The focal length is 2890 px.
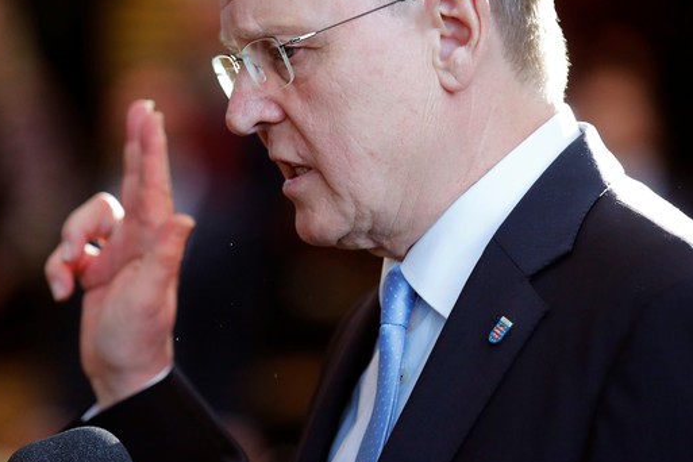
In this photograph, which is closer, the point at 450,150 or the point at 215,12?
the point at 450,150

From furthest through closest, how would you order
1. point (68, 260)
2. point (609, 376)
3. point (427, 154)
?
point (68, 260)
point (427, 154)
point (609, 376)

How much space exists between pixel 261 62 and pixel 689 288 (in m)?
0.82

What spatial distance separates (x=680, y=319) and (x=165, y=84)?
19.2 feet

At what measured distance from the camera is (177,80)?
8.58 meters

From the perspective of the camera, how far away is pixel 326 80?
3.35m

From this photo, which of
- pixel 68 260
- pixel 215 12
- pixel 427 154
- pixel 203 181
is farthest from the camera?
pixel 215 12

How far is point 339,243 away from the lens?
3.51m

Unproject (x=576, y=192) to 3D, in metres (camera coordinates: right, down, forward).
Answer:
(0.26, -0.04, 3.24)

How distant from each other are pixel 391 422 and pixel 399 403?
4 centimetres

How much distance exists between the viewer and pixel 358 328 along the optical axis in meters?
3.86

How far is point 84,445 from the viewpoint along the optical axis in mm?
2880

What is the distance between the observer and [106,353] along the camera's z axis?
403 cm

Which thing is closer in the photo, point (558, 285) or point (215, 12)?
point (558, 285)

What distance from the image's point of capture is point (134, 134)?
4.05 m

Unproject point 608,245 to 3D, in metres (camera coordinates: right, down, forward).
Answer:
(0.28, 0.02, 3.07)

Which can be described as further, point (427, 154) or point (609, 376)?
point (427, 154)

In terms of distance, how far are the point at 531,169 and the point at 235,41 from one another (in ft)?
1.32

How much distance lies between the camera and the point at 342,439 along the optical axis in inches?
145

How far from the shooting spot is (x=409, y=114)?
333 cm

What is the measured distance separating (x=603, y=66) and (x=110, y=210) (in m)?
1.69

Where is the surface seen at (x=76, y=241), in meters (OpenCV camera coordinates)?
(-0.38, 0.01, 4.04)

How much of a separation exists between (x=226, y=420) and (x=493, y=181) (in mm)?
3932
